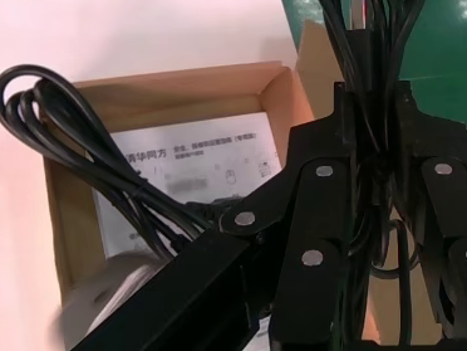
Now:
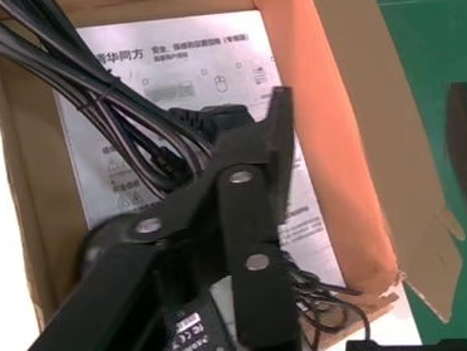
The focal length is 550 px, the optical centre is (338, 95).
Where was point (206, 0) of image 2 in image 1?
[221, 104]
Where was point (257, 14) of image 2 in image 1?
[264, 115]
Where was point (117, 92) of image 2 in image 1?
[144, 191]
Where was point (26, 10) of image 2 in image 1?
[77, 127]
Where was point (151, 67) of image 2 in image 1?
[172, 164]
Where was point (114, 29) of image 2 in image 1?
[144, 133]
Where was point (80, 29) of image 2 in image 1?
[117, 135]
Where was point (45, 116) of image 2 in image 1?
[84, 207]
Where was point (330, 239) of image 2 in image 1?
hidden
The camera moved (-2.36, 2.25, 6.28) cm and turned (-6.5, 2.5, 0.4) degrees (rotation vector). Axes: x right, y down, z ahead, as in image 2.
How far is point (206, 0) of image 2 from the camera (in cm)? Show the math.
In image 1: (221, 104)
Lens distortion: small
Corrected for the turn = (221, 104) rotated by (6.5, -2.5, -0.4) degrees = (195, 42)
Disparity in y = 42 - 0 = 42 px
Pixels from centre = 42 - 95 = -53 px
Depth = (focal length * move down - pixels from centre * move ahead) / disparity = (550 * 2.25 - (-53) * 6.28) / 42 = (1237.5 - (-332.84)) / 42 = 1570.34 / 42 = 37.4 cm
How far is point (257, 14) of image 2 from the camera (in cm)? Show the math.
In image 1: (264, 115)
Lens distortion: small
Corrected for the turn = (264, 115) rotated by (6.5, -2.5, -0.4) degrees = (239, 53)
Disparity in y = 53 - 14 = 39 px
Pixels from centre = 53 - 95 = -42 px
Depth = (focal length * move down - pixels from centre * move ahead) / disparity = (550 * 2.25 - (-42) * 6.28) / 39 = (1237.5 - (-263.76)) / 39 = 1501.26 / 39 = 38.5 cm
